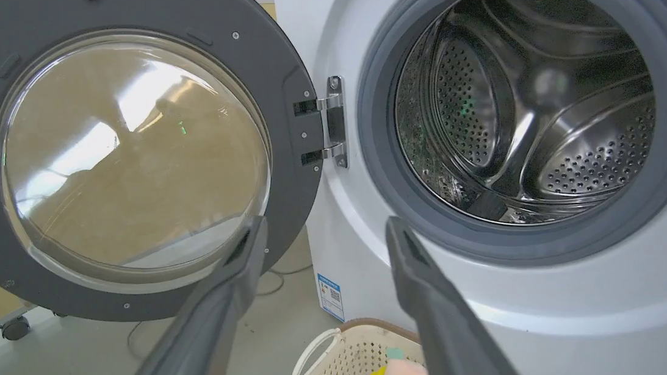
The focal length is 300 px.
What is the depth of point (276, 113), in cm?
40.5
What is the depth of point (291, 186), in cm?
45.3
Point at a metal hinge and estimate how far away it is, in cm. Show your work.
Position in the image: (328, 105)
Endpoints: (328, 78), (334, 159)
Size in the image = √((334 - 328)² + (159 - 78)²) = 81 px
Real size ≈ 12.1 cm
Distance = focal length × real size / size in the image = 300 × 12.1 / 81 = 44.8 cm
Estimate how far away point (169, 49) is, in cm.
32.5
